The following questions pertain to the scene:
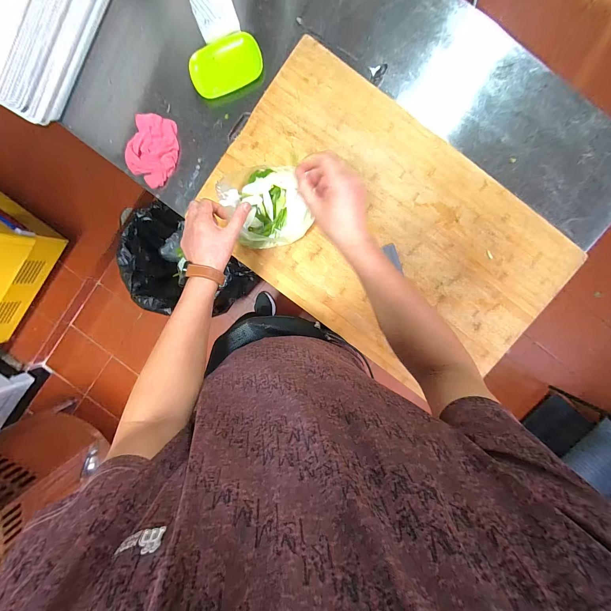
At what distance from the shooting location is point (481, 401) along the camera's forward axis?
31.9 centimetres

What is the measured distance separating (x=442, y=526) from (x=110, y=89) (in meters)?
1.093

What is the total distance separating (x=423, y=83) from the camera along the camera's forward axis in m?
0.667

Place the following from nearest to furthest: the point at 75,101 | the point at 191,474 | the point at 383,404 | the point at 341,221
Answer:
the point at 191,474, the point at 383,404, the point at 341,221, the point at 75,101

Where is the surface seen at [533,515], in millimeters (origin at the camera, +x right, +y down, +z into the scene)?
(160, 148, 194)

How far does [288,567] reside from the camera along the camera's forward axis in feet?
0.596

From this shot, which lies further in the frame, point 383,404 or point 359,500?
point 383,404

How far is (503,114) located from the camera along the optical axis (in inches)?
26.29

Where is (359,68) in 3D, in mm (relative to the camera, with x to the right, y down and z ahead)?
(133, -577, 676)

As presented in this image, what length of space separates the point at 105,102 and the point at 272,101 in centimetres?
46.3

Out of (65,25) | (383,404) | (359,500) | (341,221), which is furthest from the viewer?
(65,25)

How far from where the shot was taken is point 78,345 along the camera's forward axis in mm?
1646

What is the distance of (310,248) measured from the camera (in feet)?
2.257

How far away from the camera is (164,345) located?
41.6 centimetres

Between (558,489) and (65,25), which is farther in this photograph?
(65,25)

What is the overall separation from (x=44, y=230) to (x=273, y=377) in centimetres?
162.6

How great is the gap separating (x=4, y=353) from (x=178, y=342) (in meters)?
1.711

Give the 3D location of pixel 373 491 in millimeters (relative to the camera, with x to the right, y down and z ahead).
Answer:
(56, 155, 230)

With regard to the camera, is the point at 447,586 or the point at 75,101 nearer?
the point at 447,586

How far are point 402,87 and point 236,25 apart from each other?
41.9 centimetres

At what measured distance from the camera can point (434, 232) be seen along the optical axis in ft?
2.207

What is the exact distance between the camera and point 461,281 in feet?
2.256

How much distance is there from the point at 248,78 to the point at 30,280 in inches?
57.65
